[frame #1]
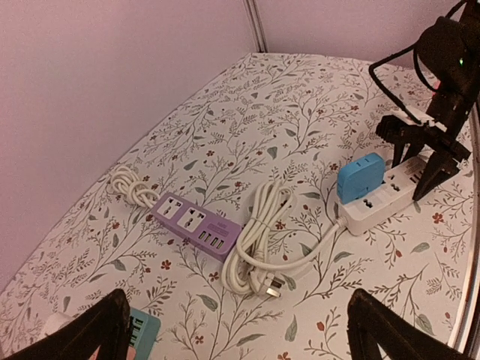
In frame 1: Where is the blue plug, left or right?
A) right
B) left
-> A
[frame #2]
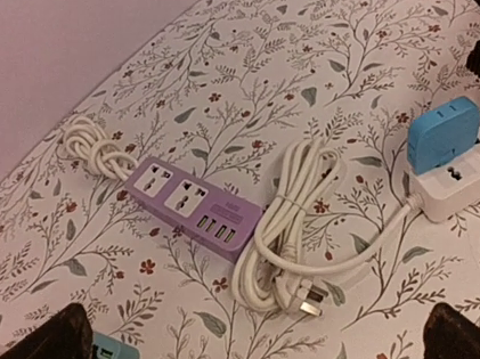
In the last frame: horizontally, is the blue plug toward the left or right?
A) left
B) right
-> B
